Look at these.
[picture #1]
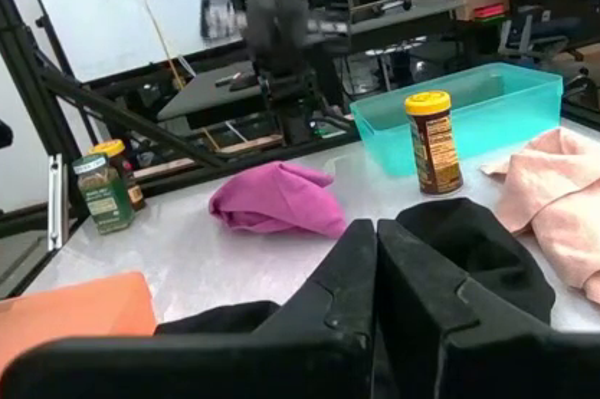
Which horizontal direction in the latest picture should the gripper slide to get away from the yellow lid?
left
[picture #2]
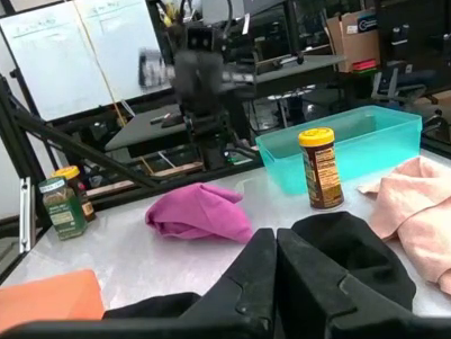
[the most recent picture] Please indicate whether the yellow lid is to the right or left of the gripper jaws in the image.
right
